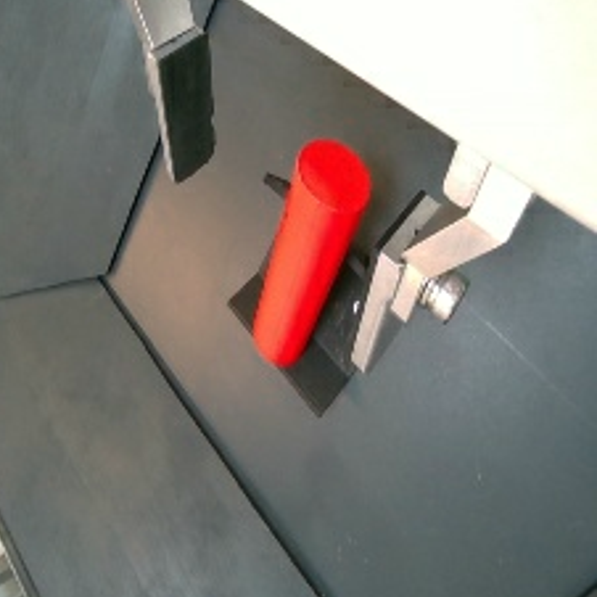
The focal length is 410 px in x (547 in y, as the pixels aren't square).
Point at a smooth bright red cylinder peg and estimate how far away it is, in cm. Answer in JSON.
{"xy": [331, 191], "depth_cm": 25.5}
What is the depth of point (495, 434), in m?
0.327
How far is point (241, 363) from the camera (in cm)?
44.1
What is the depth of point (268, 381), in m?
0.427
